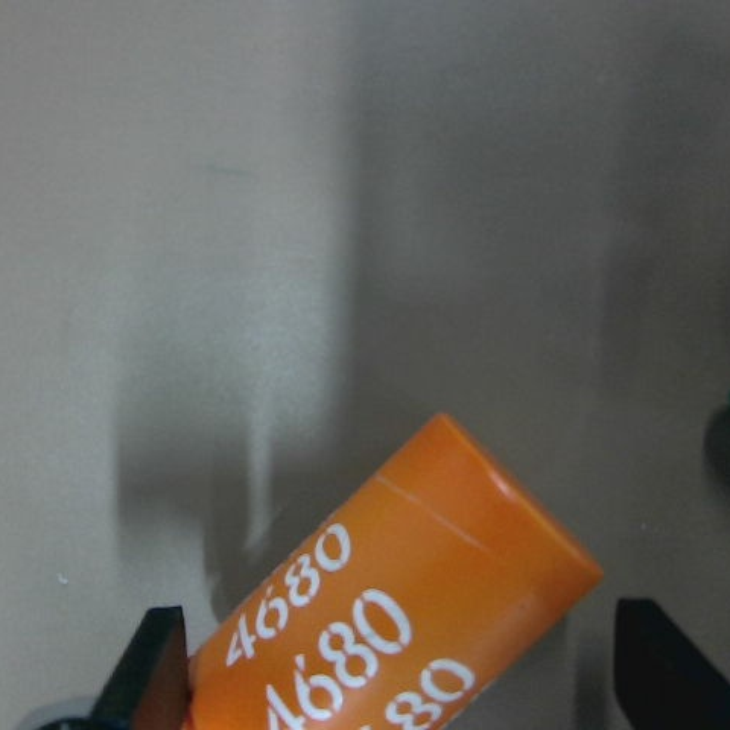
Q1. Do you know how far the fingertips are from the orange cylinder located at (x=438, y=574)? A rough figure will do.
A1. 5 centimetres

